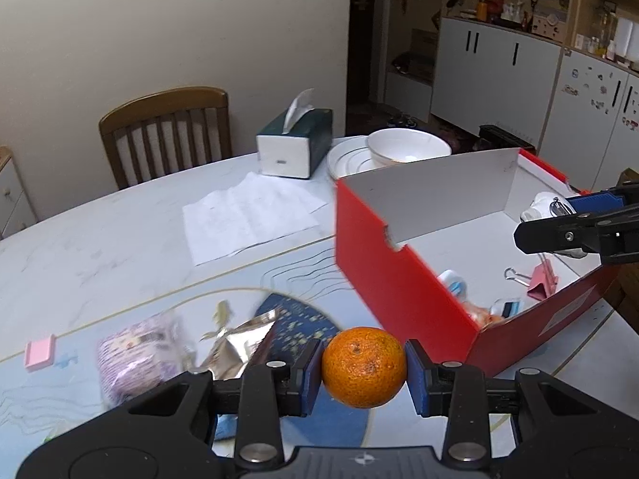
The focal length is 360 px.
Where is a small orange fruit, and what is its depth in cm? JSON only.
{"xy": [363, 362], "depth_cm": 12.9}
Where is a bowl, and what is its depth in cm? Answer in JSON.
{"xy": [392, 146], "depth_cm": 48.8}
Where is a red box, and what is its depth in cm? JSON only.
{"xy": [456, 208], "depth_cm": 45.2}
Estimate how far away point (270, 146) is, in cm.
51.4
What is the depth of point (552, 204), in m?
0.199
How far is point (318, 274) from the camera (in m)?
0.393
